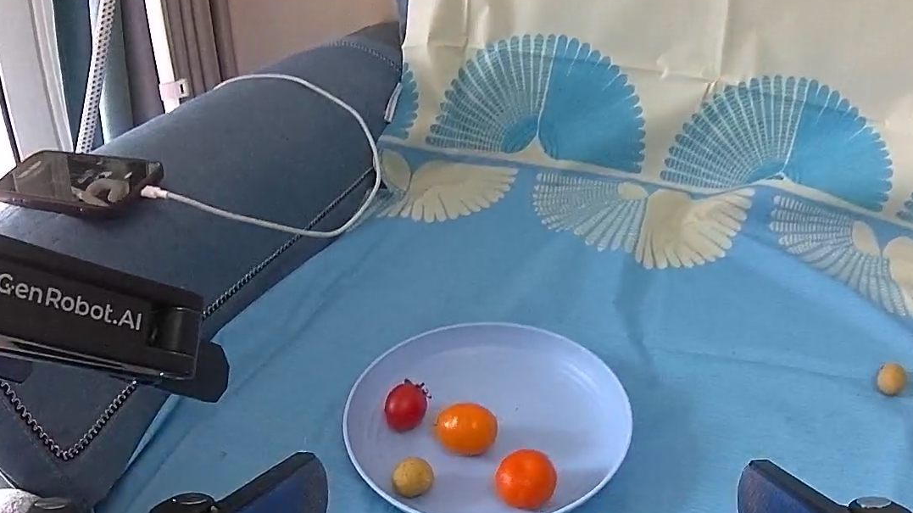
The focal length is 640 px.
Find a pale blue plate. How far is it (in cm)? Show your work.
Position in the image: (583, 381)
Edge pixels: (342, 427), (632, 427)
Size in the image = 632 − 342 = 290 px
True size ≈ 19.2 cm
Depth = focal length × true size ÷ size in the image = 640 × 19.2 ÷ 290 = 42.4 cm
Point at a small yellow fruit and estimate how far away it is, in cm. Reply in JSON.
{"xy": [414, 476], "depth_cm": 37.3}
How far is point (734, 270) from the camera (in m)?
0.601
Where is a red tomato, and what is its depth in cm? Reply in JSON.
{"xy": [405, 406], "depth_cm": 41.9}
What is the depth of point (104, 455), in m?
0.355
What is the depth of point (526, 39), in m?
0.695
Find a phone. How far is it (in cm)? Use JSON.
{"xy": [79, 183], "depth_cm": 38.8}
